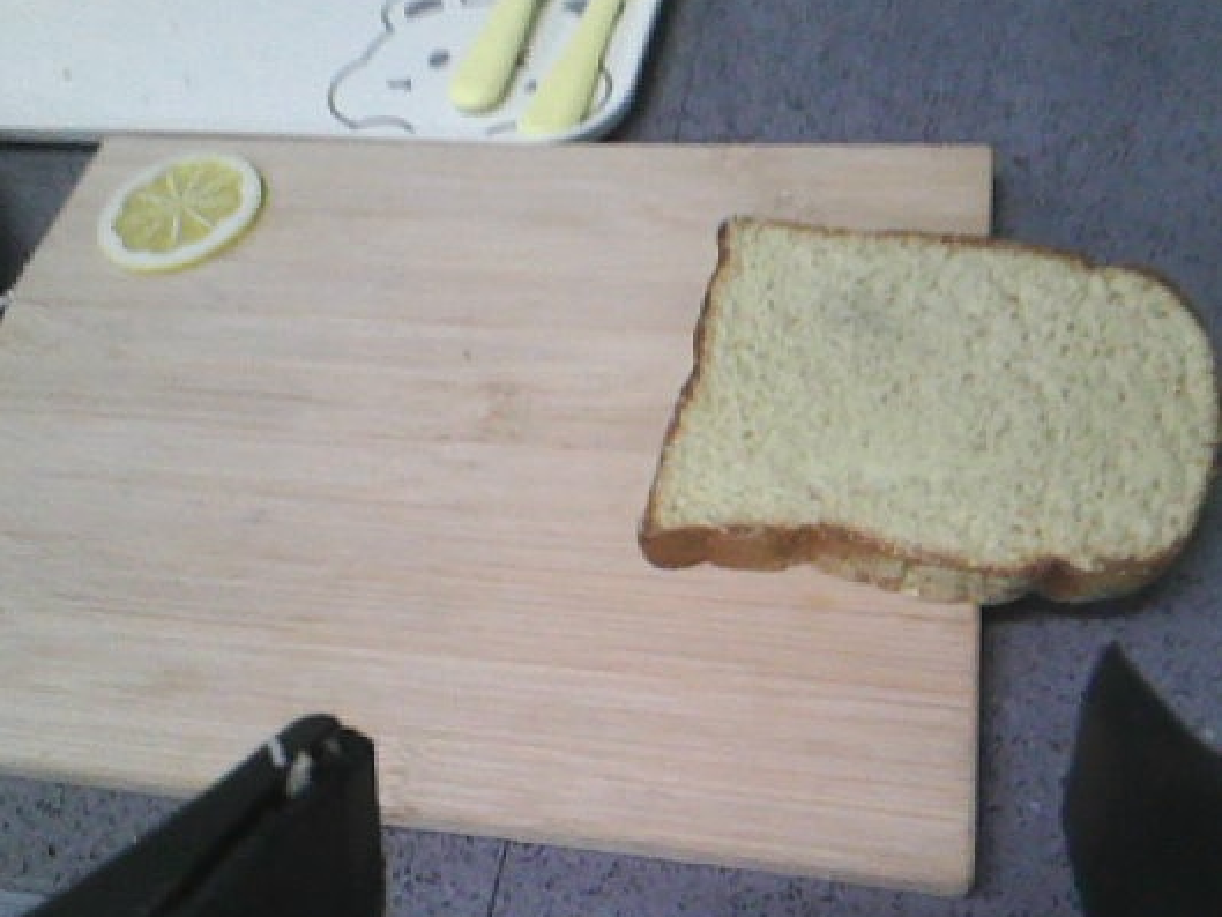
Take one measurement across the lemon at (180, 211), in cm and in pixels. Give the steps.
Actual size ≈ 5.8 cm
Edge pixels: (99, 244), (260, 180)
Size in pixels = √((260 - 99)² + (244 - 180)²) = 173 px
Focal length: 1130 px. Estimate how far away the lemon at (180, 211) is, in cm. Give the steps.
Distance = focal length × actual size / size in pixels = 1130 × 5.8 / 173 = 37.9 cm
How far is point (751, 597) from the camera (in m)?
0.30
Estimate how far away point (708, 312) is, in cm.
33.2
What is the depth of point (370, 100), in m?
0.45
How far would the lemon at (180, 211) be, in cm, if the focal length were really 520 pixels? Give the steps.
Distance = focal length × actual size / size in pixels = 520 × 5.8 / 173 = 17.4 cm
